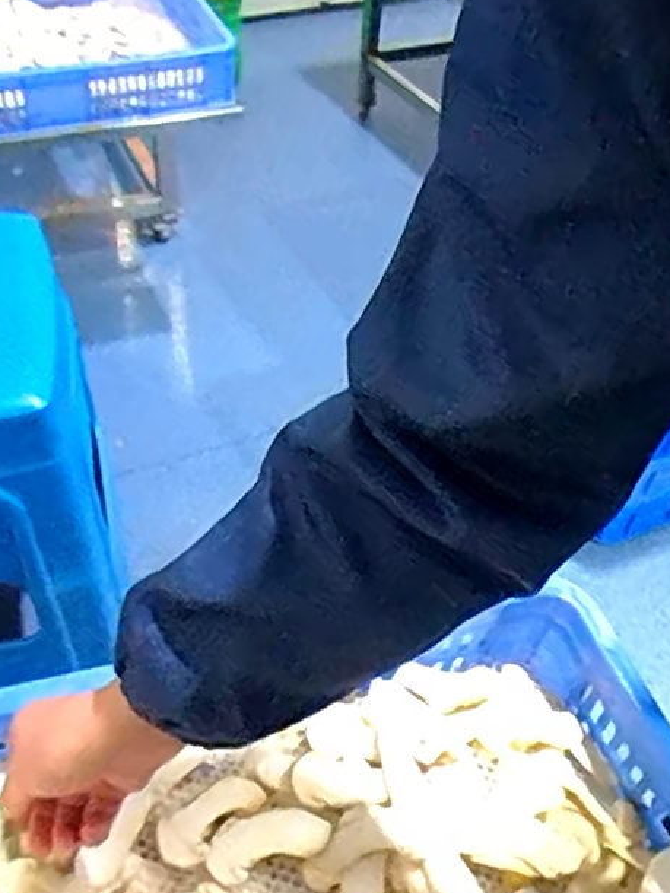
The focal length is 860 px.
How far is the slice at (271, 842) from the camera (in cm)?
51.5
